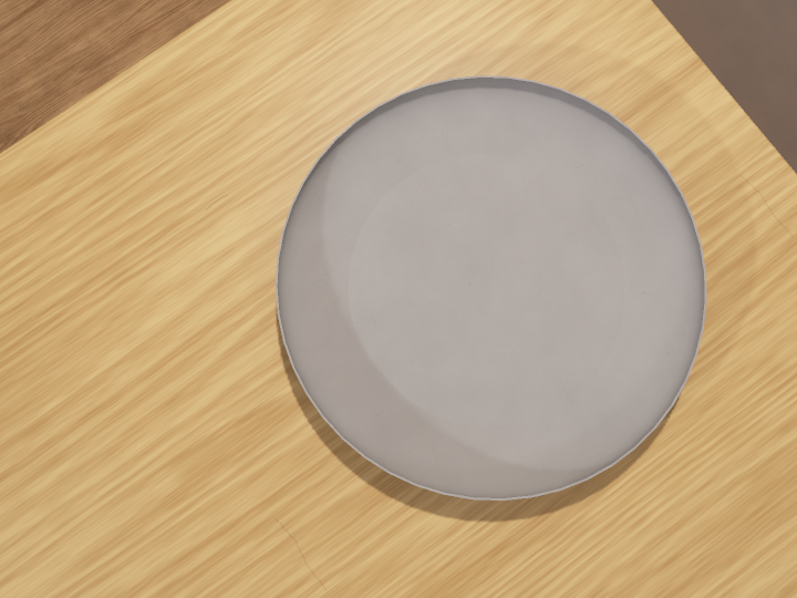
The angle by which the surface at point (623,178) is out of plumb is 69°.
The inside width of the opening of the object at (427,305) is 24.1cm.
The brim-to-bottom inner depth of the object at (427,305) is 2.3cm.
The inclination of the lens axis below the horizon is 81°.
